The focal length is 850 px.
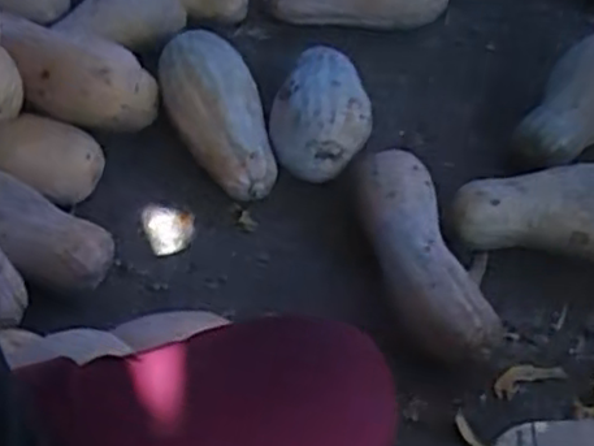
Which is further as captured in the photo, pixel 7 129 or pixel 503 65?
pixel 503 65

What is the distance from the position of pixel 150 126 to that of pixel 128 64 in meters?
0.107

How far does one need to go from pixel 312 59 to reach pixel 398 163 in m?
0.209

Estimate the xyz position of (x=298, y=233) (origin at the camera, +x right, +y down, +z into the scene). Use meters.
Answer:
(0.002, 0.015, 1.257)

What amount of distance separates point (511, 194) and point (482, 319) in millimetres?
225

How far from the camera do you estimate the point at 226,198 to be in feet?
4.298

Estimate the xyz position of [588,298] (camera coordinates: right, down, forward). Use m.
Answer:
(0.411, 0.106, 1.200)

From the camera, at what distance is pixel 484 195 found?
1.207 metres

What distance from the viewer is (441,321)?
41.29 inches

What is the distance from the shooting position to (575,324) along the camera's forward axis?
1.166m

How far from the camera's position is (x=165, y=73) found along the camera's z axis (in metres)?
1.387

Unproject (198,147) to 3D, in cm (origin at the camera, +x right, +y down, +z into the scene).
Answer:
(-15.5, -11.9, 134.2)

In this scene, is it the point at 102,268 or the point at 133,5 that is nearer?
the point at 102,268

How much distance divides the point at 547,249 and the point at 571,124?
0.260 m

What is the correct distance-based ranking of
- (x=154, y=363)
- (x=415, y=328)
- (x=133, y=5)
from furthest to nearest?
(x=133, y=5) > (x=415, y=328) > (x=154, y=363)

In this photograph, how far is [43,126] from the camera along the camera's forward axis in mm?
1228

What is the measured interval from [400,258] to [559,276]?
26.6 centimetres

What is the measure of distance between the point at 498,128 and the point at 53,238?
2.418ft

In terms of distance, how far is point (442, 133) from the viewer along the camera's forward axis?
1431 millimetres

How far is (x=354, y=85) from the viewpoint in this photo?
1.340 meters

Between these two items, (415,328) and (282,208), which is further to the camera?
(282,208)

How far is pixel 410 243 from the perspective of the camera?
1.134m

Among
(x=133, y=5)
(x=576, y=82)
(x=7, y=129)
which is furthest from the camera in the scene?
(x=133, y=5)
